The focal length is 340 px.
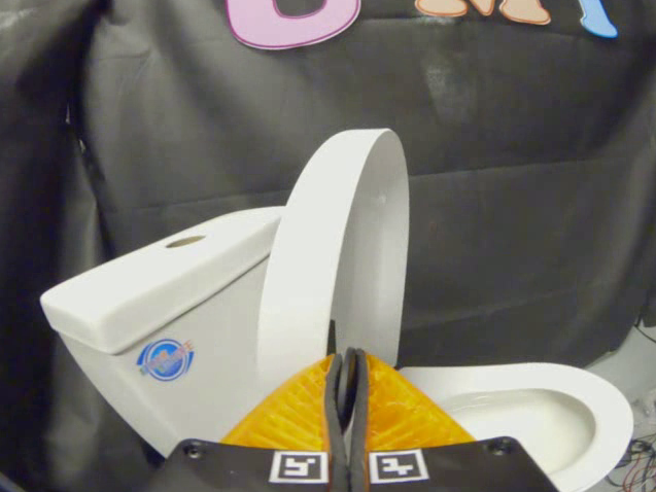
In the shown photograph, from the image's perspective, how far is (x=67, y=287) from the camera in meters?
0.219

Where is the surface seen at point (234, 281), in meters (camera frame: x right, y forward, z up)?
(-0.088, 0.306, -0.039)

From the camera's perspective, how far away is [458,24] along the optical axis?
480mm

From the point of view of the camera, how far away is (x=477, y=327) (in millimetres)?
696

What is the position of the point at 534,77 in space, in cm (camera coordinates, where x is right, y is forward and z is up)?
(42.4, 51.8, 39.8)

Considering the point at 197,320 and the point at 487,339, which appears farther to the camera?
the point at 487,339

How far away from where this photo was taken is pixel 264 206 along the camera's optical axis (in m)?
0.620

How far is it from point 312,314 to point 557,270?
2.484ft

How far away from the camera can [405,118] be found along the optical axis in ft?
1.870

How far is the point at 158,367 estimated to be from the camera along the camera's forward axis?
0.694 ft

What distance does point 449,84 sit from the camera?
540mm

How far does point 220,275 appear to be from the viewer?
0.287 meters

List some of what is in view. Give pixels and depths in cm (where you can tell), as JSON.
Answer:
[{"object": "floor", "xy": [654, 369]}, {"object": "tank", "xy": [171, 287], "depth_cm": 23.5}, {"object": "bowl", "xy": [593, 412], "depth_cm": 27.7}, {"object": "toilet lid", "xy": [325, 255], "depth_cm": 13.4}, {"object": "small round sticker", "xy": [164, 357], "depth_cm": 21.9}]

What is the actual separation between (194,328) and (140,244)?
0.433m

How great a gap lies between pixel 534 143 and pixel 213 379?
2.359 feet

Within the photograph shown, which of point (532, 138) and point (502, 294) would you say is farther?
point (502, 294)

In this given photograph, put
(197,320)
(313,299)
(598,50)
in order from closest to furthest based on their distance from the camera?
(313,299) → (197,320) → (598,50)

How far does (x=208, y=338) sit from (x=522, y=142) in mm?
673
